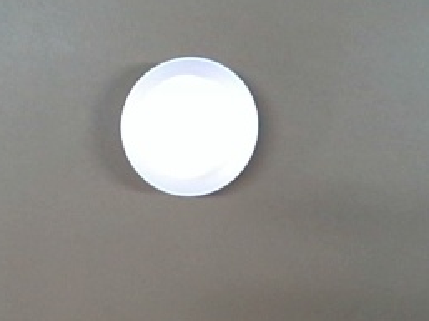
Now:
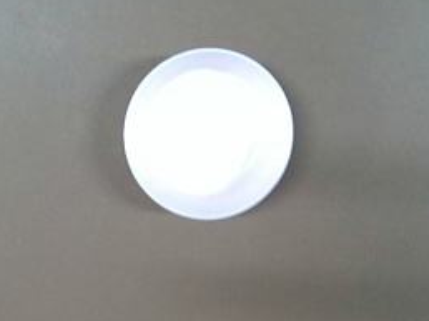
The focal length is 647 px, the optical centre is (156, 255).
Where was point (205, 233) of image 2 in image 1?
[187, 211]
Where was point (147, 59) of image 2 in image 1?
[141, 64]
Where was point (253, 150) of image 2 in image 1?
[228, 142]
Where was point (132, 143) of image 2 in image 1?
[127, 134]
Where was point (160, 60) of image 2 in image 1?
[151, 65]
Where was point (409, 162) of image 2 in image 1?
[357, 155]
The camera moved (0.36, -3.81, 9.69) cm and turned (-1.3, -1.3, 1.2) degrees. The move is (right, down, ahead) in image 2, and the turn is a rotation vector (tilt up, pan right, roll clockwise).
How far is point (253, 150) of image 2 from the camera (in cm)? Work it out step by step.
Same point in image 1: (228, 142)
Lens distortion: small
With the camera's turn undone = (228, 142) rotated by (1.3, 1.3, -1.2) degrees = (241, 125)
Shift in y = 125 − 150 = -25 px
Pixels from centre = 125 − 255 = -130 px
Depth = (focal length × move down − pixels from centre × move ahead) ÷ shift = (647 × (-3.81) − (-130) × 9.69) ÷ (-25) = (-2465.07 − (-1259.7)) ÷ (-25) = -1205.37 ÷ (-25) = 48.2 cm
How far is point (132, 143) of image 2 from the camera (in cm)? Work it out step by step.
Same point in image 1: (127, 134)
Lens distortion: small
With the camera's turn undone = (127, 134) rotated by (1.3, 1.3, -1.2) degrees = (139, 119)
Shift in y = 119 − 143 = -24 px
Pixels from centre = 119 − 255 = -136 px
Depth = (focal length × move down − pixels from centre × move ahead) ÷ shift = (647 × (-3.81) − (-136) × 9.69) ÷ (-24) = (-2465.07 − (-1317.84)) ÷ (-24) = -1147.23 ÷ (-24) = 47.8 cm
